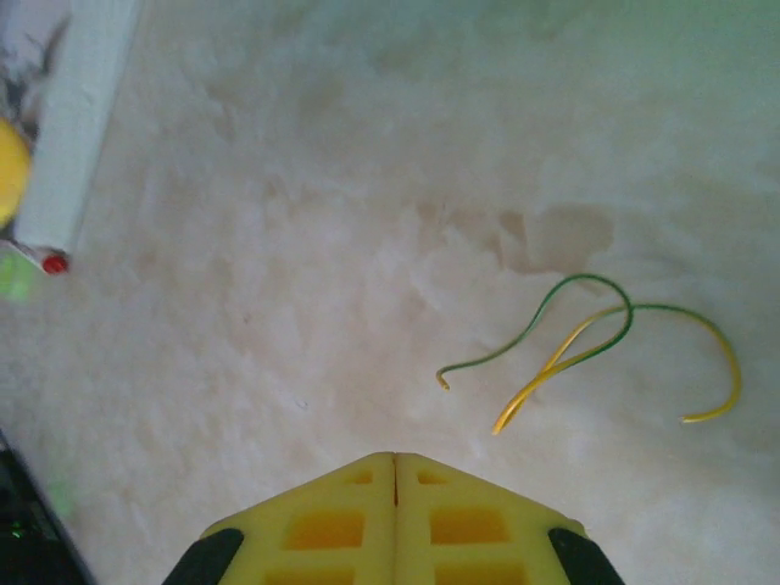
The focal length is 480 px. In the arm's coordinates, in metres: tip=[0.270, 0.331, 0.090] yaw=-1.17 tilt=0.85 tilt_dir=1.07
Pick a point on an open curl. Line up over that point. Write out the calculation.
Open curl: at (555, 363)
Where the gripper would land: (531, 439)
Error right in the image ≈ 0.009 m
Error up in the image ≈ 0.024 m
Image right, in the arm's axes = (cos(yaw), sin(yaw)) = (cos(-1.17), sin(-1.17)) = (0.390, -0.921)
Image up, in the arm's axes = (-sin(yaw), cos(yaw)) = (0.921, 0.390)
Move = error right × image right + error up × image up = 0.009 × (0.390, -0.921) + 0.024 × (0.921, 0.390) = (0.026, 0.001) m
Target = tip + move = (0.270, 0.331) + (0.026, 0.001) = (0.296, 0.332) m
Distance to move = √(0.026² + 0.001²) = 0.026 m
Lined up before moving (within 0.02 m)? 0.026 ≥ 0.02, so no
